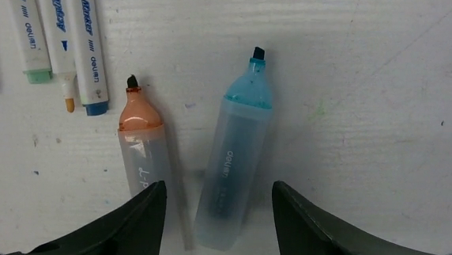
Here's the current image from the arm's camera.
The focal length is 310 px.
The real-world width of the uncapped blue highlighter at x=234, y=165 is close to 2 cm.
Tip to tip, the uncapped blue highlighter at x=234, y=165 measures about 10 cm.
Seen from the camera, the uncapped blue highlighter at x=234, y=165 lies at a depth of 15 cm.
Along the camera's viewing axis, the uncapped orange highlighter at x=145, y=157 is 15 cm out.
